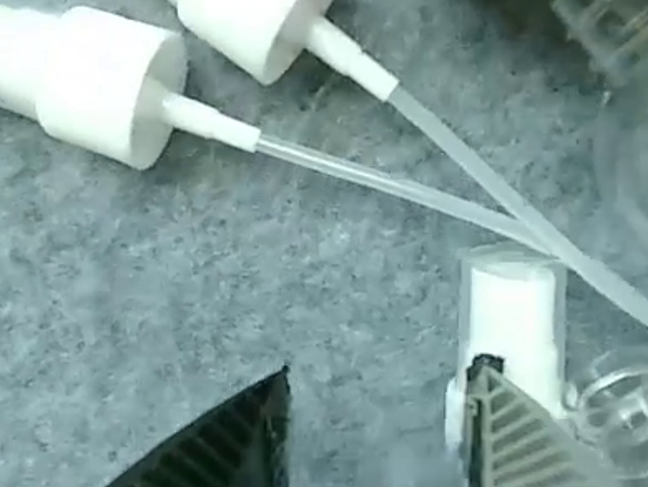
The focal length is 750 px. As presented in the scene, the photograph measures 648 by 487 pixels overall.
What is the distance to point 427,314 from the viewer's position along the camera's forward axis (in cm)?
14.1

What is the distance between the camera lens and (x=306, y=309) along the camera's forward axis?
0.143 meters

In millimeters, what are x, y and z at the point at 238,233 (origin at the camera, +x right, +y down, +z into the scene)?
(-16, -2, 141)

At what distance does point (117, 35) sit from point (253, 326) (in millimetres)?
58

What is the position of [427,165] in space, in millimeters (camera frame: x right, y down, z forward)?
(18, -14, 135)

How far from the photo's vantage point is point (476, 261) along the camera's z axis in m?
0.138

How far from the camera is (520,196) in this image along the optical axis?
0.442 feet

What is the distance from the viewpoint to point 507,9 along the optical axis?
12.8cm

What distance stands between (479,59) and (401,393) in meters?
0.063

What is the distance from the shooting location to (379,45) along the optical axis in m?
0.131

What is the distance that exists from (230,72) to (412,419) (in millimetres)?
74

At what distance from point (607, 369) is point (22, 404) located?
0.116 metres

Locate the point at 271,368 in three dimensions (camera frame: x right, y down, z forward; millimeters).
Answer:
(-10, 25, 147)

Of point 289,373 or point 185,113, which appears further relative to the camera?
point 289,373

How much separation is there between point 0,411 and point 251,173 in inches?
2.91

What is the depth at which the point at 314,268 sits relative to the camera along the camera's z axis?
0.141m

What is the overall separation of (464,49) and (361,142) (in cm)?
2.3

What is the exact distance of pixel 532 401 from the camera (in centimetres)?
12.2

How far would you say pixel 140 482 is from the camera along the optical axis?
104 millimetres
